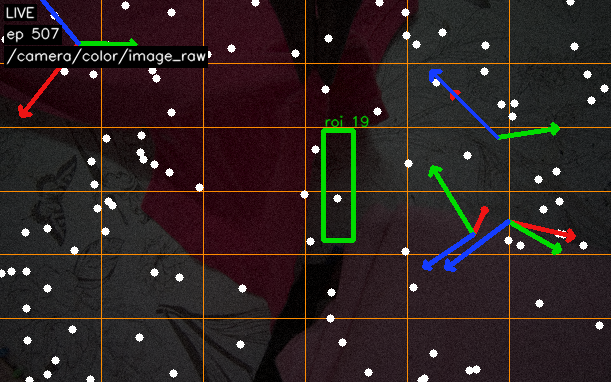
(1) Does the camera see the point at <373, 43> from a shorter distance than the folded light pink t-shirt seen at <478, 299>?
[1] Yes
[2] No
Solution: 2
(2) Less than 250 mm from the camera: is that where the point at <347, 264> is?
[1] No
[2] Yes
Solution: 2
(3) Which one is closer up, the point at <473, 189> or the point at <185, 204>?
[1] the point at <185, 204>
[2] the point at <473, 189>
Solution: 2
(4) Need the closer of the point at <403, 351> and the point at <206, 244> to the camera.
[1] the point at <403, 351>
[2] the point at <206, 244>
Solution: 1
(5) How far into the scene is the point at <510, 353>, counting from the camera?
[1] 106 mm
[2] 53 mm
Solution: 1
